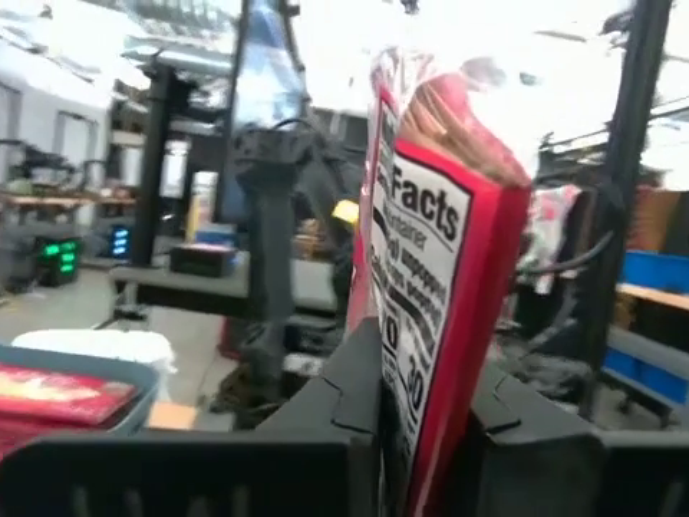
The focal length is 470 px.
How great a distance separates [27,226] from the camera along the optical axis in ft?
14.893

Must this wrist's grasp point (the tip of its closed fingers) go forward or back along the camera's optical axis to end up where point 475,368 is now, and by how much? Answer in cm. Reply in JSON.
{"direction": "back", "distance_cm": 4.9}

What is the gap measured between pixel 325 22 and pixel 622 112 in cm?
398.9

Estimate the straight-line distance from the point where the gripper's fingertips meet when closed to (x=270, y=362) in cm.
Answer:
40.2

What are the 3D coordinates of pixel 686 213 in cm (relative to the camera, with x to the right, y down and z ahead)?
(222.3, -29.4, 296.2)

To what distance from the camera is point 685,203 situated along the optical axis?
299.7 centimetres

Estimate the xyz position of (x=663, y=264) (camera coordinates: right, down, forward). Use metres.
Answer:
(1.787, 0.036, 2.555)

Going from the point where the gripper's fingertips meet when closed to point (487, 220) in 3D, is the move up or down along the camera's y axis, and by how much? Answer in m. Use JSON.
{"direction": "up", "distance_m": 0.024}

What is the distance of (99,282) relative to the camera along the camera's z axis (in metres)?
4.889

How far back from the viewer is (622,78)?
52.9 cm

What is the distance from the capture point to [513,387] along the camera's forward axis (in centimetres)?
7.0

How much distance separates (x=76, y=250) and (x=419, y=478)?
5511 millimetres

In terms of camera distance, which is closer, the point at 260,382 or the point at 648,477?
the point at 648,477

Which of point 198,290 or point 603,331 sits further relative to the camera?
point 198,290

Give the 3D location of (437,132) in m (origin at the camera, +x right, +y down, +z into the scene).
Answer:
(0.012, -0.016, 0.060)

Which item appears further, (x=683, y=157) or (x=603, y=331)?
(x=683, y=157)

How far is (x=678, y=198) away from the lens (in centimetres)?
305.8

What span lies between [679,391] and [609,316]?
2.269 m

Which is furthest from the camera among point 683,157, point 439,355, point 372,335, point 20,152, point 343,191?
point 20,152

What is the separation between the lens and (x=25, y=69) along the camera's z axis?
15.628 feet

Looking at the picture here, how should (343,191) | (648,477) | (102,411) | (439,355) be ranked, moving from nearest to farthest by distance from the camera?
1. (648,477)
2. (439,355)
3. (102,411)
4. (343,191)

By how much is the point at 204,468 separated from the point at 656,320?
3050 millimetres

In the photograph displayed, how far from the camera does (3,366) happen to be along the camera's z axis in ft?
1.499

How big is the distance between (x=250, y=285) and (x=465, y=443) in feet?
1.570

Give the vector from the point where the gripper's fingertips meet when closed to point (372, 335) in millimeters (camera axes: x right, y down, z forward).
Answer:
(-6, -5, -17)

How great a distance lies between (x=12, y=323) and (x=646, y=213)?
4591 millimetres

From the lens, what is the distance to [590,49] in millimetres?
3765
